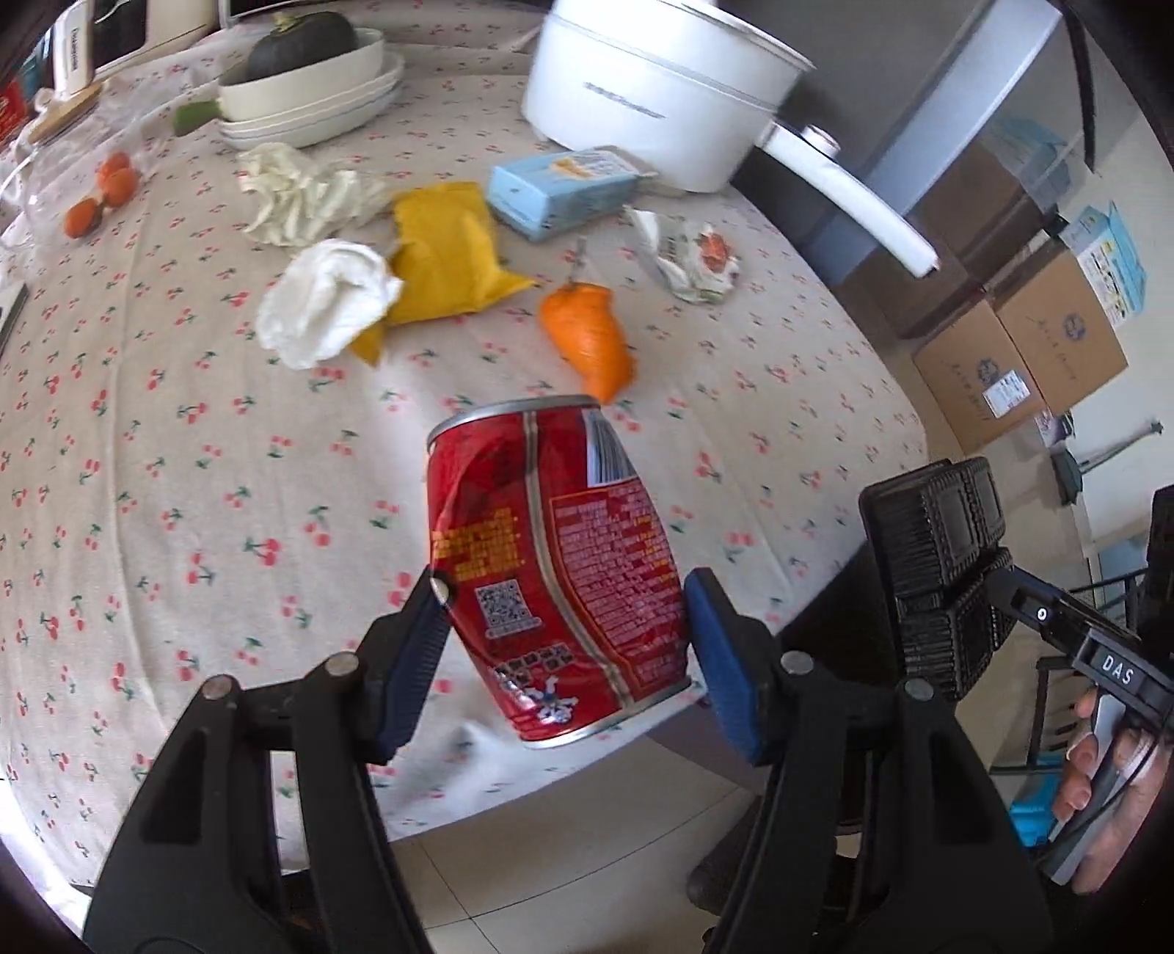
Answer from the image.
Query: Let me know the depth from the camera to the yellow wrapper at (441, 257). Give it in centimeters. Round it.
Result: 21 cm
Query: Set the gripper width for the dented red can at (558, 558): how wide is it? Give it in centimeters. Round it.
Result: 6 cm
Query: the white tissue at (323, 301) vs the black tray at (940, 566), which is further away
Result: the white tissue
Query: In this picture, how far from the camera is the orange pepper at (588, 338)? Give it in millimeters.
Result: 199 mm
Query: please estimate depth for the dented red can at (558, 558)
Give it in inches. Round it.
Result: 4 in
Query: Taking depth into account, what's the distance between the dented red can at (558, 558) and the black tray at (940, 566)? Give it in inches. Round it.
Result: 6 in
